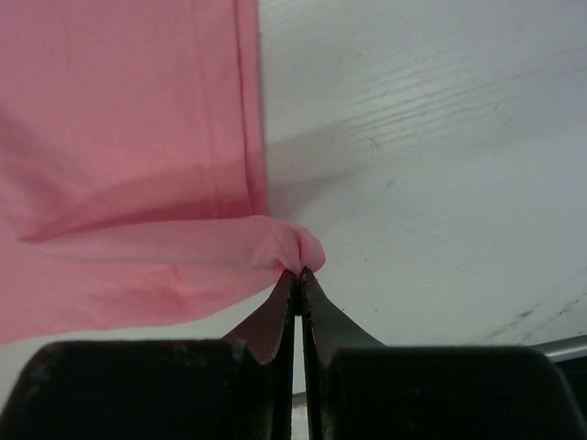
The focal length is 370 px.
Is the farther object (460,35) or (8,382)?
(8,382)

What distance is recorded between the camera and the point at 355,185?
0.196 metres

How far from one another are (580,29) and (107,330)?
0.310 metres

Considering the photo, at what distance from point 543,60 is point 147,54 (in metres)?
0.179

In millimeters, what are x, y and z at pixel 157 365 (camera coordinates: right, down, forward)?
(-12, 13, 32)

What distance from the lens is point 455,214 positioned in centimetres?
20.0

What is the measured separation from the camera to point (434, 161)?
18.7 centimetres

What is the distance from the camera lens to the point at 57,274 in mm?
231

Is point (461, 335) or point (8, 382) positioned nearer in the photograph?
point (461, 335)

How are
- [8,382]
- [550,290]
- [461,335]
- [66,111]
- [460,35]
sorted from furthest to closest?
1. [8,382]
2. [461,335]
3. [550,290]
4. [66,111]
5. [460,35]

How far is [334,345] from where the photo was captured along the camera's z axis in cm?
7.9

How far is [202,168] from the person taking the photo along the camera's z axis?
192 mm

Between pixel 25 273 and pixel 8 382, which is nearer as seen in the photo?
pixel 25 273

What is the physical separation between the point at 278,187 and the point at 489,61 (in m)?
0.115

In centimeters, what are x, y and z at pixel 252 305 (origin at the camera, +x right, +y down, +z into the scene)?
(-2.7, 5.5, 23.8)

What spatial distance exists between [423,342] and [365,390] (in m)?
0.237

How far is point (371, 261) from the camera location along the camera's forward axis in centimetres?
21.8

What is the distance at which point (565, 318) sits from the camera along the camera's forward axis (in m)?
0.230

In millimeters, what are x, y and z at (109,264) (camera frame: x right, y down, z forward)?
(-110, 27, 224)

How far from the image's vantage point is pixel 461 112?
0.574 feet

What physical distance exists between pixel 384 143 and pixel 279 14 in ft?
0.250

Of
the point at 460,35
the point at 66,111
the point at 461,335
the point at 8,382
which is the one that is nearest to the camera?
the point at 460,35

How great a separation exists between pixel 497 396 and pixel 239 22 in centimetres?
17.1
